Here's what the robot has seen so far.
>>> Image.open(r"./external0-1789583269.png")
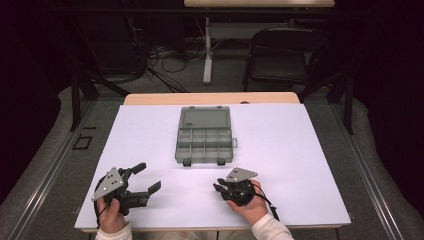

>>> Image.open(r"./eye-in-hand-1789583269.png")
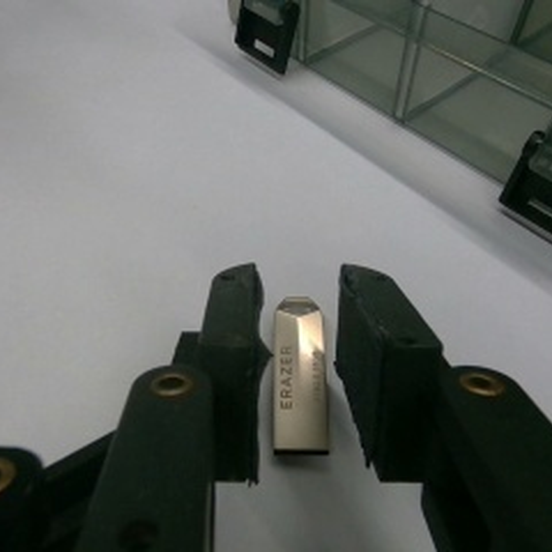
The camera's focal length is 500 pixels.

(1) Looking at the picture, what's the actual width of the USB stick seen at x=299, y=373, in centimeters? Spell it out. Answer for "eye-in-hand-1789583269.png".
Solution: one centimetre
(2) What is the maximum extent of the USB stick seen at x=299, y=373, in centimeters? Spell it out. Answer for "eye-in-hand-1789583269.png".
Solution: three centimetres
